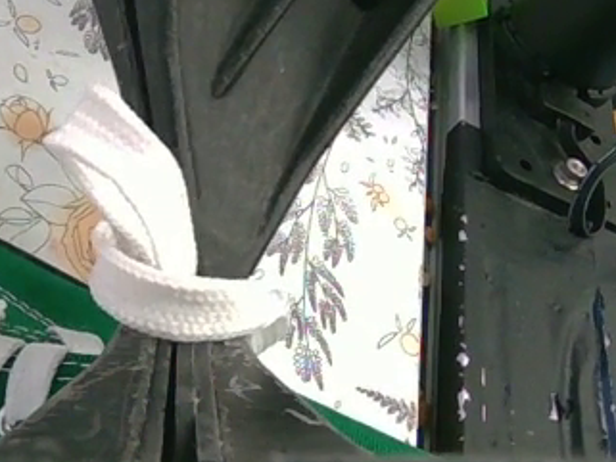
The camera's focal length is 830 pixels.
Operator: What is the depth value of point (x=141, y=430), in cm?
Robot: 8
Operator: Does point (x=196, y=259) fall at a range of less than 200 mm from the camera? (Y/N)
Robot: Y.
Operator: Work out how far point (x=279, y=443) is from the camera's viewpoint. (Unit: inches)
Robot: 3
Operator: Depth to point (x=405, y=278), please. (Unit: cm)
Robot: 31
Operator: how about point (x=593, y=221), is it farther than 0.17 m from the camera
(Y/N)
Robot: Y.
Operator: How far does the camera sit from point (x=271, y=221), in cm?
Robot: 15
